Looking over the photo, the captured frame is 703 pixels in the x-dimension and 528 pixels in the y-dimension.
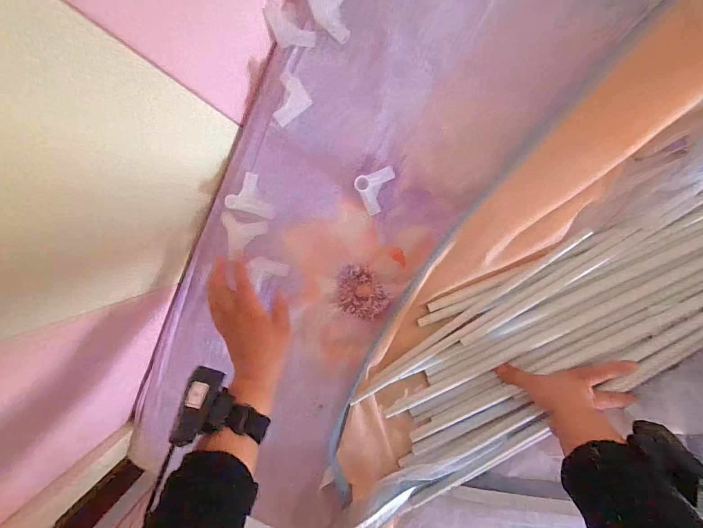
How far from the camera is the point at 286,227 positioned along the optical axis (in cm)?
47.7

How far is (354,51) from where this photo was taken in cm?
44.0

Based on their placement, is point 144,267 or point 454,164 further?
point 454,164

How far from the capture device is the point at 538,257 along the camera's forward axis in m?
0.442

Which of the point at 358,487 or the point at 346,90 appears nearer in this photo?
the point at 346,90

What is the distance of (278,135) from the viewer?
1.514 ft

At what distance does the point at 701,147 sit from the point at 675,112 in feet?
0.203

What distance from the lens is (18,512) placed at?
14.72 inches

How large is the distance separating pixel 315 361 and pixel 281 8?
1.578ft

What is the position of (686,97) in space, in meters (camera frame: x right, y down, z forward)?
(0.389, -0.192, 0.396)

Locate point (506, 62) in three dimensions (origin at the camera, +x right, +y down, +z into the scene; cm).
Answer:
(19.9, -25.8, 43.7)

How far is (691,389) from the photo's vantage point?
43.0 centimetres

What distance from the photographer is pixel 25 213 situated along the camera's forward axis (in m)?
0.275

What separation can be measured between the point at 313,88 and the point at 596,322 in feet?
1.626

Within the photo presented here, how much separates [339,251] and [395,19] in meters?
0.309

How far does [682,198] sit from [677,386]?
24.0 centimetres

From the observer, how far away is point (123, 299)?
0.394 m

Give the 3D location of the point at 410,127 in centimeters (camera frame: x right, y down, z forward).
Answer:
(7.9, -18.2, 45.4)

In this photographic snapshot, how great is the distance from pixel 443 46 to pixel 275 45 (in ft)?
0.733

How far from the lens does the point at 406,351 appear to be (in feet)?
1.576
